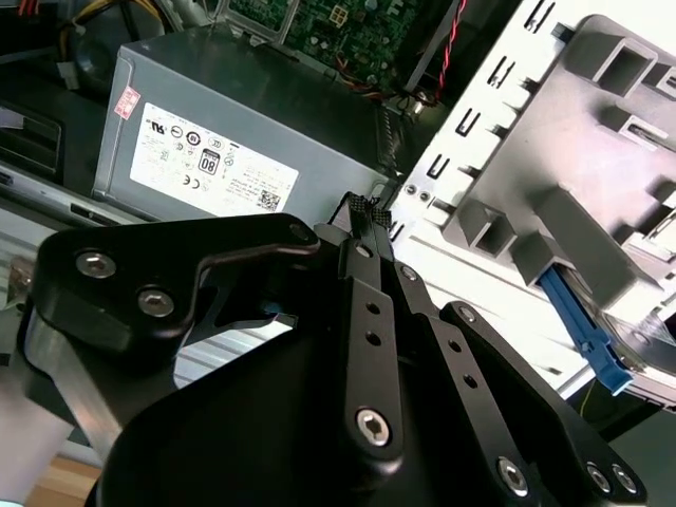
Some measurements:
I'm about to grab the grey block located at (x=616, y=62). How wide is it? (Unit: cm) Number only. 4.8
